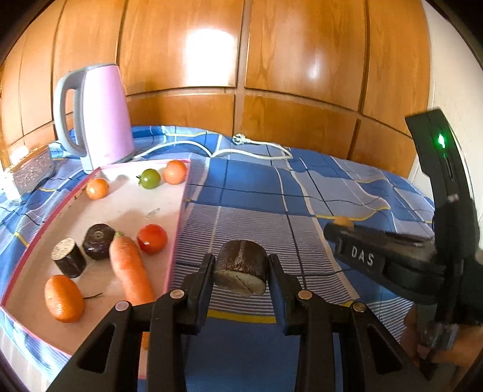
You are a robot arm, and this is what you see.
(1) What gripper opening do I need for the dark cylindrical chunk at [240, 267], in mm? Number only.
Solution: 29
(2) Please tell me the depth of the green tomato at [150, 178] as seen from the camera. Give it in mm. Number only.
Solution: 247
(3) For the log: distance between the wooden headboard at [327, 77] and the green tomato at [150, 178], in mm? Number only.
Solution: 532
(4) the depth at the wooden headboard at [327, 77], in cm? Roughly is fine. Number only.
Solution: 39
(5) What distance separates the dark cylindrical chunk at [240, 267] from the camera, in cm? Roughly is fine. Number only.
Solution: 9
